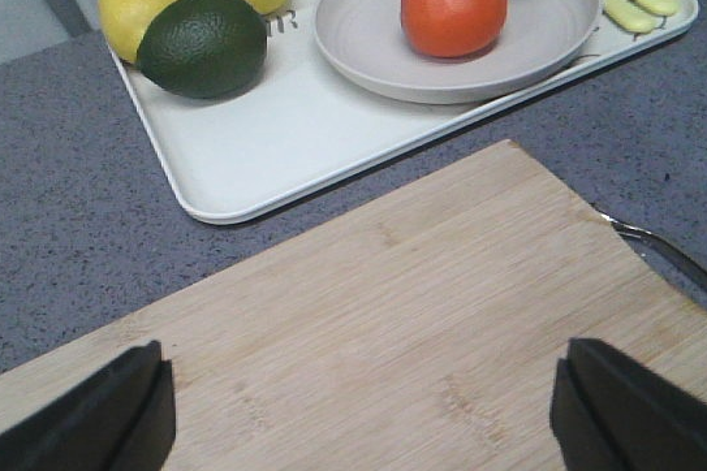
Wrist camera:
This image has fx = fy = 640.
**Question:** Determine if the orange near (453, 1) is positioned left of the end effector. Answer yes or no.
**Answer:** no

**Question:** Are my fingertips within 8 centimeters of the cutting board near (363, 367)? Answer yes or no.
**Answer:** no

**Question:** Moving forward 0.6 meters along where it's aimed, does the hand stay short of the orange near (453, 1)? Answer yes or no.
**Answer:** no

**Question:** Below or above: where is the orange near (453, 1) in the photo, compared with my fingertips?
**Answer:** above

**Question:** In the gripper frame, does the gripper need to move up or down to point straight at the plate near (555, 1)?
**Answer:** up

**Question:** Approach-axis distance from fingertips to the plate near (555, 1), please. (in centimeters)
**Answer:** 41.0 centimeters

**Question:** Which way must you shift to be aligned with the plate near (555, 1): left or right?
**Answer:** right

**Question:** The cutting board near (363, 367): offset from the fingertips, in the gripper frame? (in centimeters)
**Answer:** 0.4 centimeters right, 8.0 centimeters down and 14.4 centimeters forward

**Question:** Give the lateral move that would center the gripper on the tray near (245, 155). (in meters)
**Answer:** 0.067 meters left

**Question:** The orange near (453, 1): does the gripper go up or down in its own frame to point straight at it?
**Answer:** up

